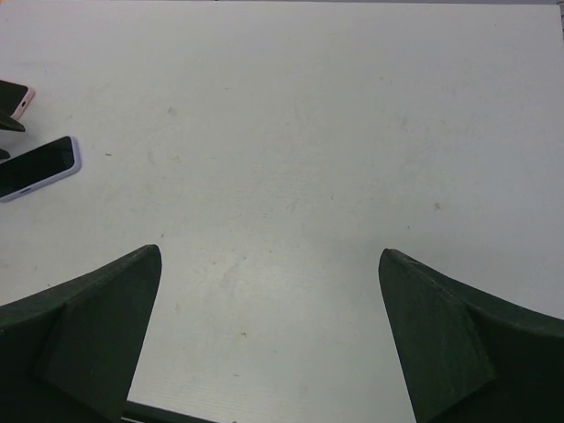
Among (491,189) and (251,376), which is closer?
(251,376)

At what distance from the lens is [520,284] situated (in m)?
0.45

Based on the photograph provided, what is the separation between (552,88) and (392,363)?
463 millimetres

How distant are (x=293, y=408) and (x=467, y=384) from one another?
1.324ft

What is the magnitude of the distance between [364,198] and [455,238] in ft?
0.42

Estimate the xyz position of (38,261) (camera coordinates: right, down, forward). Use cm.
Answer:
(-37.2, 7.7, 54.1)

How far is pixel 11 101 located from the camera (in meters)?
0.66

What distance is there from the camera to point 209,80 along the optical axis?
617mm

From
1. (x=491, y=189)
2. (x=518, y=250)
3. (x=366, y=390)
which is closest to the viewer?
(x=366, y=390)

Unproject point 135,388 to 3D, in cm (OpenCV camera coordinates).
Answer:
(-19.0, 22.9, 46.3)

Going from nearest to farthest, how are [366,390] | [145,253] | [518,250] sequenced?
1. [145,253]
2. [366,390]
3. [518,250]

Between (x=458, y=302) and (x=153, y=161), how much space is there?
0.56 m

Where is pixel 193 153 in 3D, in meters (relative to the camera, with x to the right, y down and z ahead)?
(-0.141, -0.092, 0.571)

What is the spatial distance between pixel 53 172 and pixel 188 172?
9.20 inches

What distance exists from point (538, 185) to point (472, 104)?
150mm

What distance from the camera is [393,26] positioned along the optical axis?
0.61 meters

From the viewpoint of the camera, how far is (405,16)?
61.2 centimetres

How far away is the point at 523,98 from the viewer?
0.53 meters

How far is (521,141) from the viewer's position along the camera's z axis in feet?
1.68

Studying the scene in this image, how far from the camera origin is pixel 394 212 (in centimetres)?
49.9

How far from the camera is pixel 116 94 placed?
2.074ft

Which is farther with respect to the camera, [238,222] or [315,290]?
[238,222]

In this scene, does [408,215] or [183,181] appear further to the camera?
[183,181]
